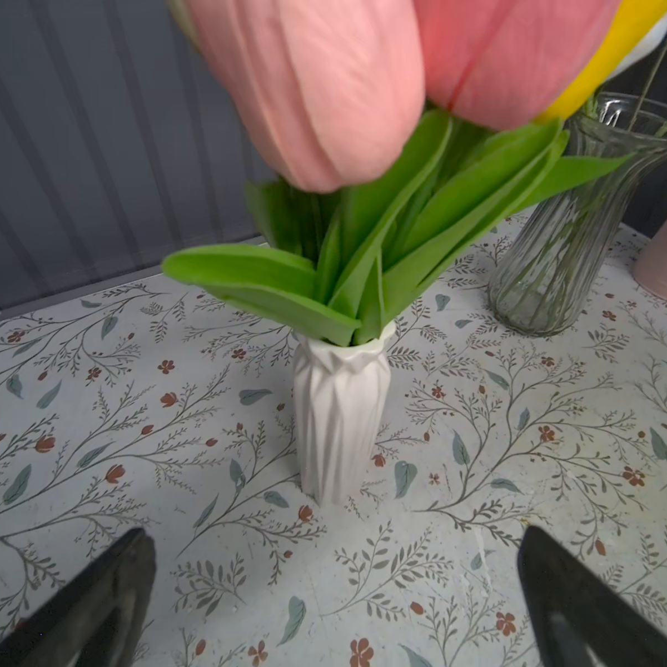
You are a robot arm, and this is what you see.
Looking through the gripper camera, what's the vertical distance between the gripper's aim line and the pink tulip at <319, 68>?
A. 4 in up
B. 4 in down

A

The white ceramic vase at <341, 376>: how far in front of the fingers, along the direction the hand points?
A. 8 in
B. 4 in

B

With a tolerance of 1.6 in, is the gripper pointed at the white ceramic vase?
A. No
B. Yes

B

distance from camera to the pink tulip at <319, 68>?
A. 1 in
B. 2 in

B

